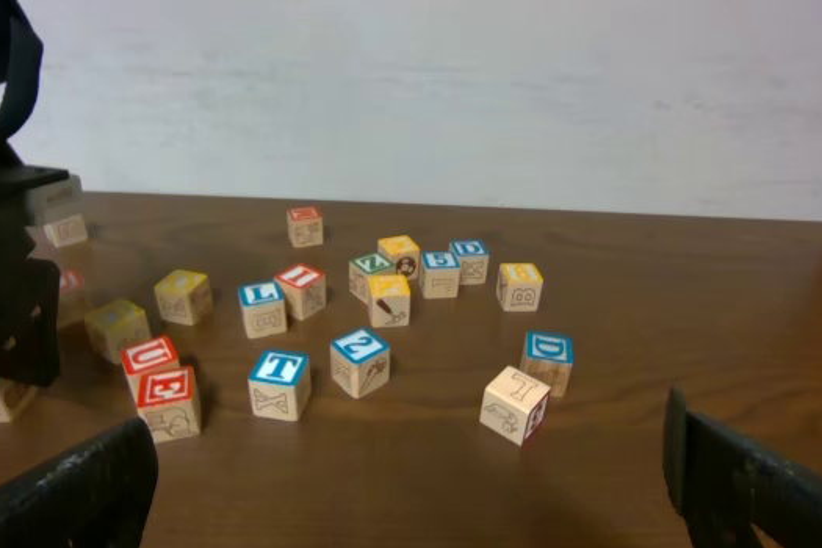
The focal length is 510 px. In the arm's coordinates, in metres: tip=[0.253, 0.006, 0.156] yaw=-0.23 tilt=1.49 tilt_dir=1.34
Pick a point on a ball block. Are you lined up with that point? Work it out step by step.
Ball block: pixel (279, 382)
Spot straight below the gripper: below the image
Offset right in the image: about -0.074 m
Offset up in the image: about 0.170 m
Image right, in the arm's axes = (cos(yaw), sin(yaw)) = (cos(-0.23), sin(-0.23)) = (0.974, -0.228)
Image up, in the arm's axes = (-sin(yaw), cos(yaw)) = (0.228, 0.974)
Move = offset right * image right + offset up * image up = -0.074 * (0.974, -0.228) + 0.170 * (0.228, 0.974) = (-0.033, 0.182) m
Goal = tip + move = (0.253, 0.006) + (-0.033, 0.182) = (0.220, 0.188) m
Distance to move = sqrt((-0.033)^2 + 0.182^2) = 0.185 m
Lined up (within 0.02 m)? 0.185 >= 0.02, so no
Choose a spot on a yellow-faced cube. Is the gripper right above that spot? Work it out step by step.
Yellow-faced cube: pixel (182, 290)
Spot straight below the gripper: below the image
Offset right in the image: about -0.168 m
Offset up in the image: about 0.266 m
Image right, in the arm's axes = (cos(yaw), sin(yaw)) = (cos(-0.23), sin(-0.23)) = (0.974, -0.228)
Image up, in the arm's axes = (-sin(yaw), cos(yaw)) = (0.228, 0.974)
Move = offset right * image right + offset up * image up = -0.168 * (0.974, -0.228) + 0.266 * (0.228, 0.974) = (-0.103, 0.297) m
Goal = tip + move = (0.253, 0.006) + (-0.103, 0.297) = (0.150, 0.303) m
Distance to move = sqrt((-0.103)^2 + 0.297^2) = 0.314 m
Lined up (within 0.02 m)? 0.314 >= 0.02, so no
